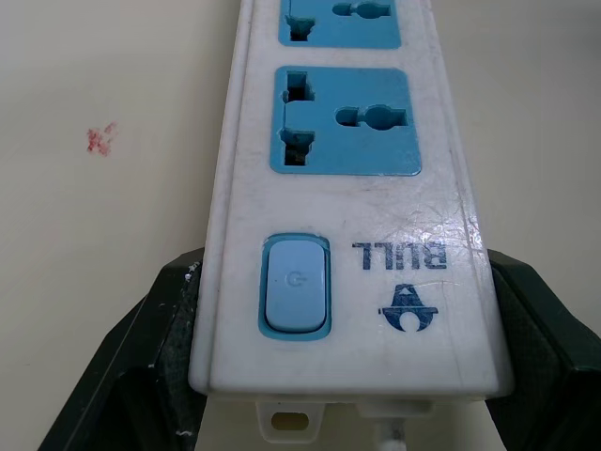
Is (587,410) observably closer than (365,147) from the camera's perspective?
Yes

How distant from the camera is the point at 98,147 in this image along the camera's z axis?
12.1 centimetres

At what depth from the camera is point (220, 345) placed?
2.62 inches

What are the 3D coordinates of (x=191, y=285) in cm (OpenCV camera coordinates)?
(-2.1, 1.1, 7.2)

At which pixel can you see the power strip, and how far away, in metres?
(348, 211), 0.078 metres

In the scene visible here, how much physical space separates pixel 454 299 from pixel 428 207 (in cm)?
2.0

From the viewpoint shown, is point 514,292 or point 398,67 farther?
point 398,67

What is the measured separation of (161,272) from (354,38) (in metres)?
0.079

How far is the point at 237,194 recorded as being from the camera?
0.262ft

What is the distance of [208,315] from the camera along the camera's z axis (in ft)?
0.228

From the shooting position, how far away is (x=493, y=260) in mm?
78

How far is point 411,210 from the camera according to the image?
0.256ft

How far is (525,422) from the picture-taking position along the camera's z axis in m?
0.064

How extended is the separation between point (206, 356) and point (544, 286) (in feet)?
0.210

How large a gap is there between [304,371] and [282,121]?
0.056 m

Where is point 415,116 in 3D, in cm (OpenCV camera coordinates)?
(2.8, -2.7, 8.9)

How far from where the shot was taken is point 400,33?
0.336ft
